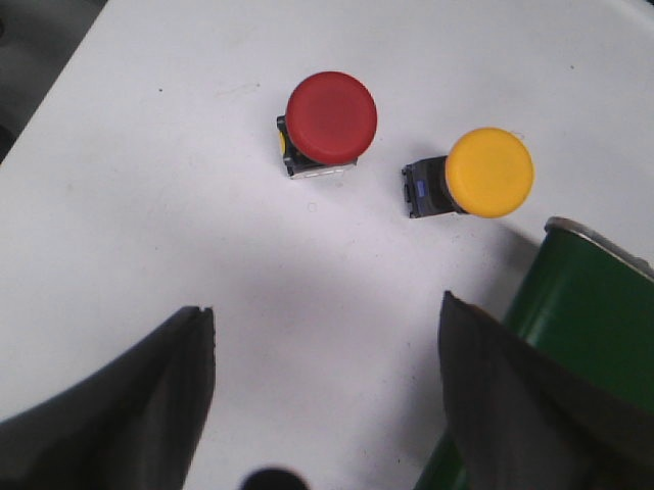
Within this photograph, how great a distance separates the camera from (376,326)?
28.0 cm

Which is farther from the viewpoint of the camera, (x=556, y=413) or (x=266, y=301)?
(x=266, y=301)

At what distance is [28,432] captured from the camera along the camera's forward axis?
66mm

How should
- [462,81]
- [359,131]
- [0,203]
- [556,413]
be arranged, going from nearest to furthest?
[556,413], [359,131], [0,203], [462,81]

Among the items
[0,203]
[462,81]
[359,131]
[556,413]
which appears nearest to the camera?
[556,413]

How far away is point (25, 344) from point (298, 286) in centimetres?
14.2

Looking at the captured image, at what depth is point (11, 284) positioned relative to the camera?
0.258m

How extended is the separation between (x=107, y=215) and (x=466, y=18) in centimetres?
23.1

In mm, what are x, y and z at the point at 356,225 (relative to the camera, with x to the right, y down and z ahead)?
(16, 2, 282)

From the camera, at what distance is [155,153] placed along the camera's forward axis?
0.888ft

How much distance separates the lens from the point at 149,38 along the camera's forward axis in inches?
10.79

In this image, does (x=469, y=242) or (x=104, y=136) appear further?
(x=469, y=242)

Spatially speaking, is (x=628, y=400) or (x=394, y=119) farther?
(x=394, y=119)

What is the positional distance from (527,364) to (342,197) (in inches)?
7.83

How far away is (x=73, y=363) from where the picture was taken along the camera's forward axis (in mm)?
260

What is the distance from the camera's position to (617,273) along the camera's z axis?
224 millimetres

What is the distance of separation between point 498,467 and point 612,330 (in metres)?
0.164

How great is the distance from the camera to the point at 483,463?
0.095 m

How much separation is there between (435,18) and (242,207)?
0.514ft

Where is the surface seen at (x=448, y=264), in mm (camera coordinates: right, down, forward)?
(69, 24, 287)

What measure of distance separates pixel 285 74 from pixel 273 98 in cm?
1.6

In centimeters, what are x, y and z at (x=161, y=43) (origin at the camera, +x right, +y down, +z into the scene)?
(-9.0, -9.8, 27.5)

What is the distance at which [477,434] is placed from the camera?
0.099 meters
